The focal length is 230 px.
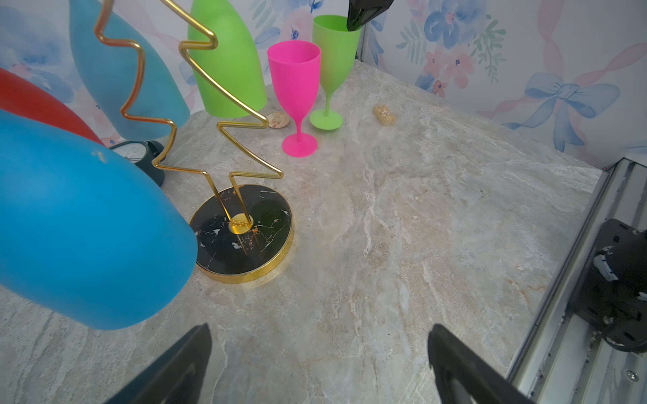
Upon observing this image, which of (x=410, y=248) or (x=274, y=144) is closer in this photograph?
(x=410, y=248)

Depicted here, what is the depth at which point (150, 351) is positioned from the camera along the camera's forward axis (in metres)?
0.259

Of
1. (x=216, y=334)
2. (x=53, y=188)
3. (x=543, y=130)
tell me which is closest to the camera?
(x=53, y=188)

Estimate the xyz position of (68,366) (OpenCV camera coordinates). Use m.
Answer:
(-0.277, 0.165, 0.250)

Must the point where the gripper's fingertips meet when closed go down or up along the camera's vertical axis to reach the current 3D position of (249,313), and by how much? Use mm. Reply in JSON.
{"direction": "down", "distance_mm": 73}

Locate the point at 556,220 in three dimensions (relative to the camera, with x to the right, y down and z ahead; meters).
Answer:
(0.393, 0.019, 0.373)

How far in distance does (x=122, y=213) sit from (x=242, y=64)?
20.8 centimetres

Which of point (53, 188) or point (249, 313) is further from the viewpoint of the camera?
point (249, 313)

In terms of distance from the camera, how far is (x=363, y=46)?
800 millimetres

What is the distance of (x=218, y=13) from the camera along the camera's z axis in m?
0.229

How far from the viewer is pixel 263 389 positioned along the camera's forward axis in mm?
240

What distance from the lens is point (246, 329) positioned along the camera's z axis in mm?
274

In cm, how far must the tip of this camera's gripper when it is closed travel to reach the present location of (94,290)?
11.4

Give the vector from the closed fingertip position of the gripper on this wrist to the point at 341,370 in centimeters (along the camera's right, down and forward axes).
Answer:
(2.6, 11.8, 15.6)

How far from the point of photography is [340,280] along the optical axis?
310mm

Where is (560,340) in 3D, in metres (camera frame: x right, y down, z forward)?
(0.290, 0.148, 0.270)

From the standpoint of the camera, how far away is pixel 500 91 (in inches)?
22.21

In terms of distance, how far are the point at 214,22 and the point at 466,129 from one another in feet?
1.751

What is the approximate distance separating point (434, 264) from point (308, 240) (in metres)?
0.186

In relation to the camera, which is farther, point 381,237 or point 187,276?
point 381,237

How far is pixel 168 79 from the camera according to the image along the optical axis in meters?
0.255

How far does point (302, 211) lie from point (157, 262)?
0.256 m

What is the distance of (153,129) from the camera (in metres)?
0.253

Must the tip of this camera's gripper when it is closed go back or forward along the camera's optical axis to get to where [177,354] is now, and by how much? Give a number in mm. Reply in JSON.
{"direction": "back", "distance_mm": 19}

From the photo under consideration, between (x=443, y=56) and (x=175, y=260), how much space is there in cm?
77.2

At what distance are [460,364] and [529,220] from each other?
0.426m

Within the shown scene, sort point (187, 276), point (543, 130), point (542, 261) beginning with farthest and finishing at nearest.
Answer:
point (543, 130)
point (542, 261)
point (187, 276)
